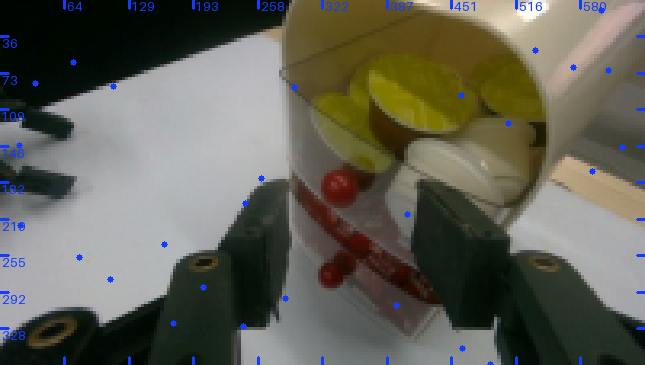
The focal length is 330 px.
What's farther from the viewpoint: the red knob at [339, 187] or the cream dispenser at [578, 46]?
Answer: red knob
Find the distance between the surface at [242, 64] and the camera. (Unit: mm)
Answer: 494
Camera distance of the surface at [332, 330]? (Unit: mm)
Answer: 238
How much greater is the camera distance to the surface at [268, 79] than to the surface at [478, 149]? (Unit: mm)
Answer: 315
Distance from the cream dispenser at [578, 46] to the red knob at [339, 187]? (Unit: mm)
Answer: 96
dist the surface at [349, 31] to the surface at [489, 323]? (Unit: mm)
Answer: 155
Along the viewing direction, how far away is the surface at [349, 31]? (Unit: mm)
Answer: 178
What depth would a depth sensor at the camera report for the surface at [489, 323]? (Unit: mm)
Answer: 76
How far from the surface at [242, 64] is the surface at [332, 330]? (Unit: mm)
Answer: 402
